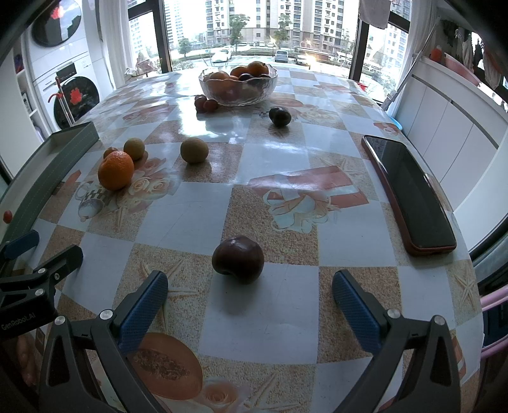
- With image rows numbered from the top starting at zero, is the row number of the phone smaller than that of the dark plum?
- yes
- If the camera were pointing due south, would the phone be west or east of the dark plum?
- west
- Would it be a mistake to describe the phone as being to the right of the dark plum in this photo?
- no
